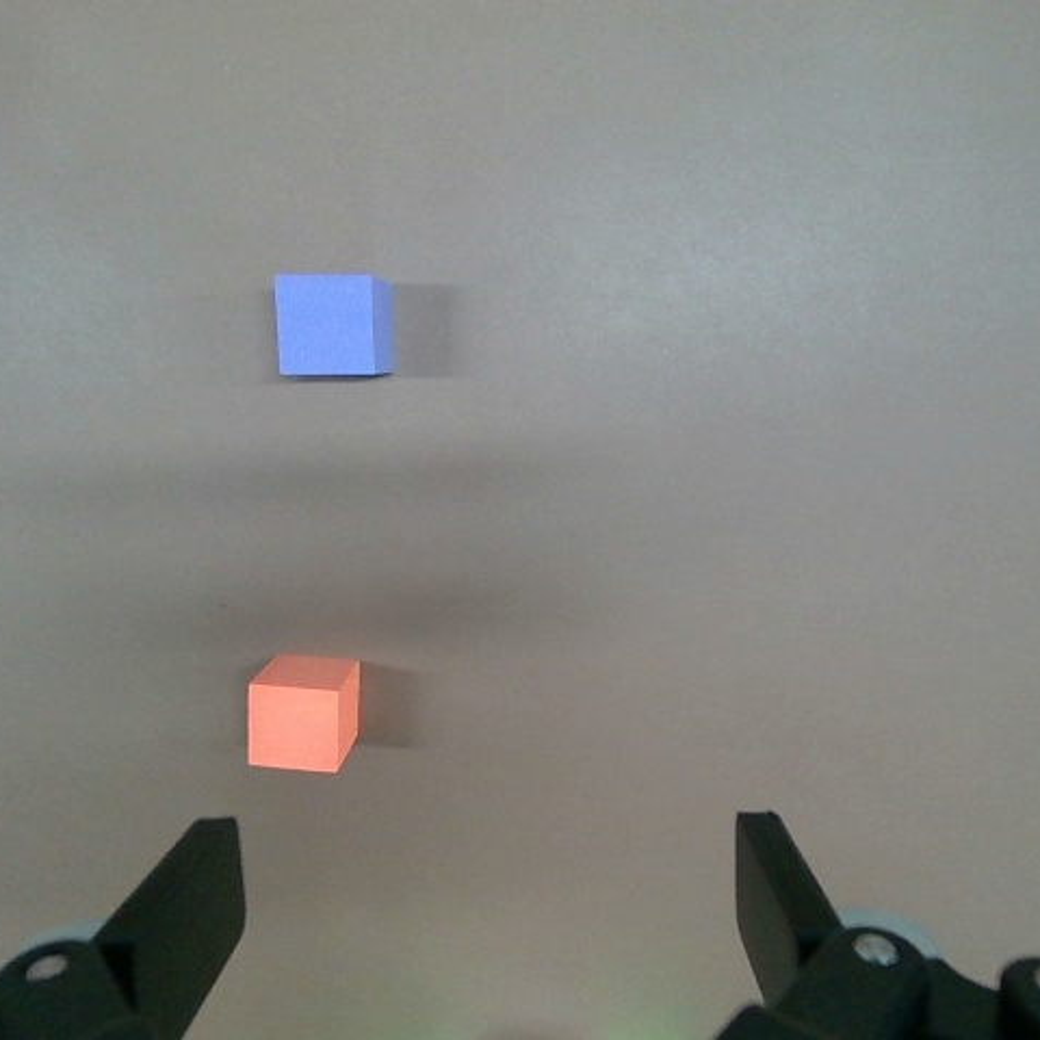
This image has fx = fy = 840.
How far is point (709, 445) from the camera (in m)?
0.578
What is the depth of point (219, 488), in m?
0.595
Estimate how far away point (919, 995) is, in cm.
9.7
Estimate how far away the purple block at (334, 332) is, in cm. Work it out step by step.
True span: about 6.2 cm
Endpoints: (334, 274), (334, 378)
Apparent span = 378 - 274 = 104 px
Depth = focal length * true span / apparent span = 840 * 6.2 / 104 = 50.1 cm
